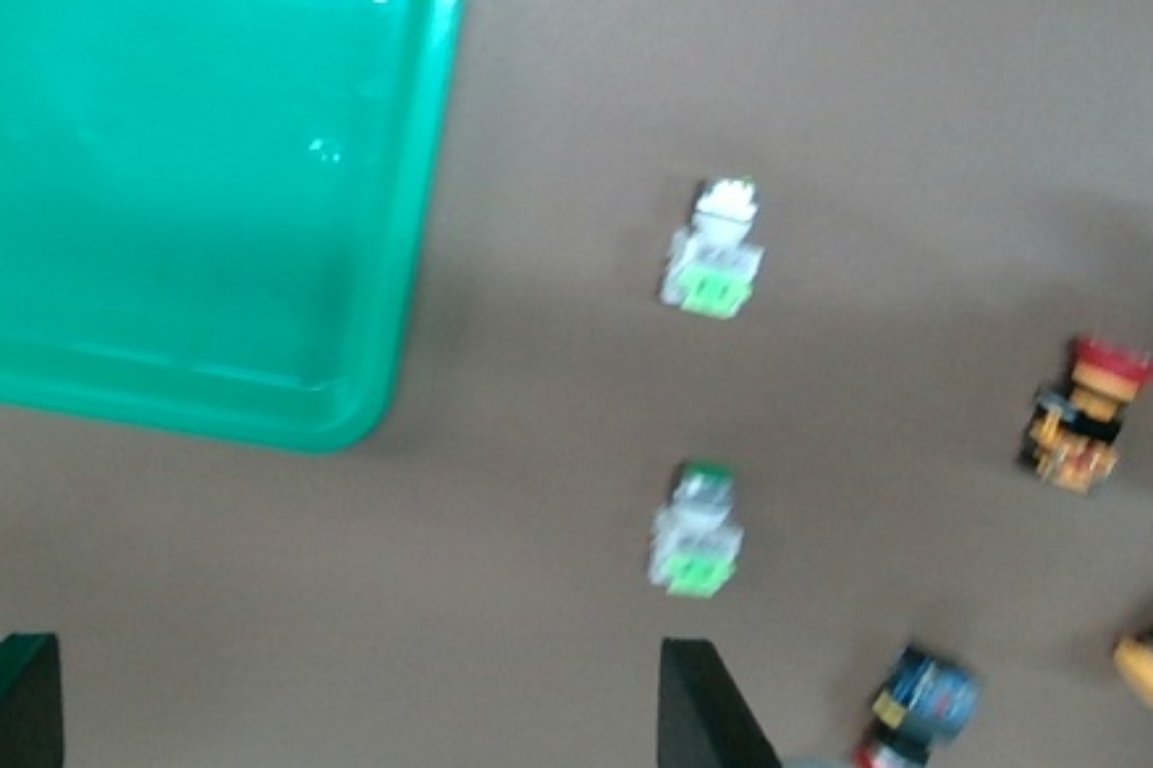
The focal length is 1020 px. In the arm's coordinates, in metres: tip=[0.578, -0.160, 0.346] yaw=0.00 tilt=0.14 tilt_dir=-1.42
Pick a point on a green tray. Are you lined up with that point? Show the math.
Green tray: at (72, 114)
Spot straight below the gripper: (390, 252)
Gap right in the picture ≈ -0.153 m
Gap up in the picture ≈ 0.067 m
Picture right, in the arm's axes = (cos(yaw), sin(yaw)) = (cos(0.00), sin(0.00)) = (1.000, 0.000)
Picture up, in the arm's axes = (-sin(yaw), cos(yaw)) = (0.000, 1.000)
Move = gap right × picture right + gap up × picture up = -0.153 × (1.000, 0.000) + 0.067 × (0.000, 1.000) = (-0.153, 0.067) m
Goal = tip + move = (0.578, -0.160) + (-0.153, 0.067) = (0.425, -0.093) m
Length of the move = √((-0.153)² + 0.067²) = 0.167 m
Lined up (within 0.02 m)? 0.167 ≥ 0.02, so no
